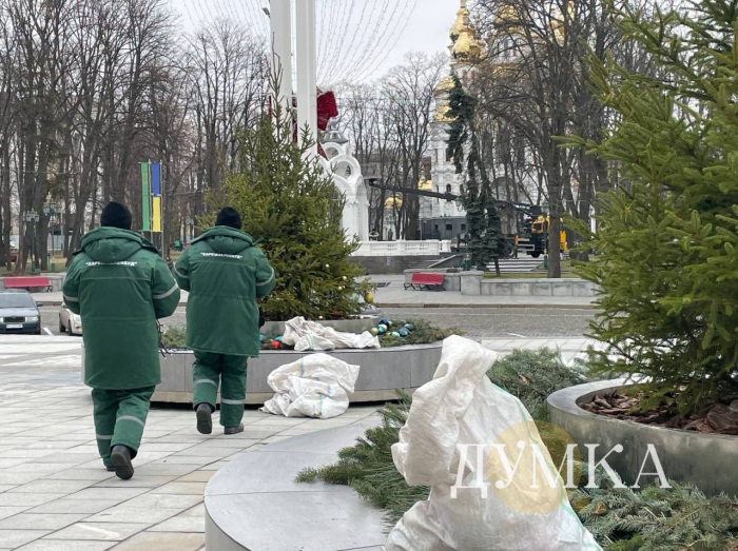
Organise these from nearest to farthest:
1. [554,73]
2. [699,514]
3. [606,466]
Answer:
[699,514] → [606,466] → [554,73]

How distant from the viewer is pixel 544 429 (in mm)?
5062

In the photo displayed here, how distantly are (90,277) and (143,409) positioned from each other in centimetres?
101

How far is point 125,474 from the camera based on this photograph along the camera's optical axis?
270 inches

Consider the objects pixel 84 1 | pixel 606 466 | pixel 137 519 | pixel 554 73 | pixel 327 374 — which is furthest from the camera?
pixel 84 1

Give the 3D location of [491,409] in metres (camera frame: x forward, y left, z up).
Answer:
(3.50, -0.42, -0.46)

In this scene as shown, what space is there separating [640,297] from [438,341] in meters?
6.91

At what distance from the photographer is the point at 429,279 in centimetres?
3919

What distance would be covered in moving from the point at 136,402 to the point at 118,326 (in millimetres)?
553

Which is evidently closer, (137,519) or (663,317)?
(663,317)

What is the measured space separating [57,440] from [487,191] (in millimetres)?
39169

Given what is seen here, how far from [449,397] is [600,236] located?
195 cm

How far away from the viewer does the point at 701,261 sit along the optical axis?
176 inches

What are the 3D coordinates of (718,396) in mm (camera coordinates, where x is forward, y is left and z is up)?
(4832, -1649, -572)

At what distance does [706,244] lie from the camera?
421 centimetres

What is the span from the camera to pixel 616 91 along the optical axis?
505 centimetres

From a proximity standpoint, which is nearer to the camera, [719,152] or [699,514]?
[699,514]

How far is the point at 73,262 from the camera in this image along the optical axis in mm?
7355

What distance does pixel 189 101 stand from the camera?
61625 mm

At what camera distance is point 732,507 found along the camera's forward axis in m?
3.84

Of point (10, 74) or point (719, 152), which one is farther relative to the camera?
point (10, 74)

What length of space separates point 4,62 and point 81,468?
45.7 meters

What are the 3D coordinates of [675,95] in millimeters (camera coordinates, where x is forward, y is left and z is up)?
(5133, -1535, 904)
